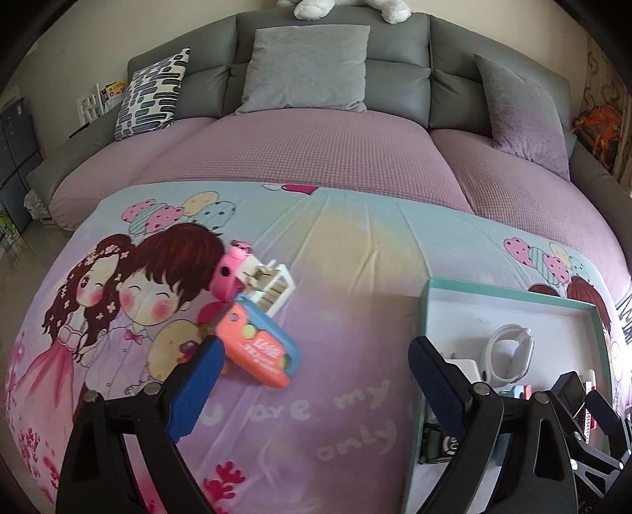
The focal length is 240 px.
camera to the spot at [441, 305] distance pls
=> 20.6 cm
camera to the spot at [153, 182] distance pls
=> 40.5 cm
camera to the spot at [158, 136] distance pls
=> 62.9 cm
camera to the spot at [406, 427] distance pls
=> 14.8 cm
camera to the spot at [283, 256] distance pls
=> 24.9 cm
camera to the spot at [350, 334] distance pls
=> 19.8 cm
